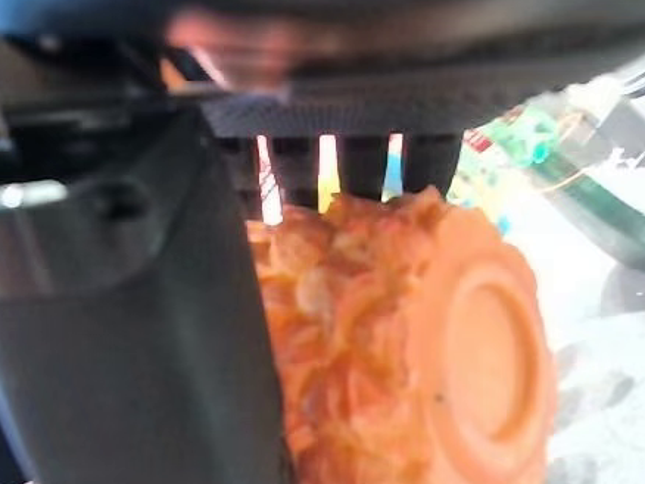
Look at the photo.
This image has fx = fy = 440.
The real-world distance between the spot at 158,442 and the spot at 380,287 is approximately 5 cm.
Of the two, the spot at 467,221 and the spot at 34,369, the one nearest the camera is the spot at 34,369.
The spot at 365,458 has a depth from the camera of 8 cm.
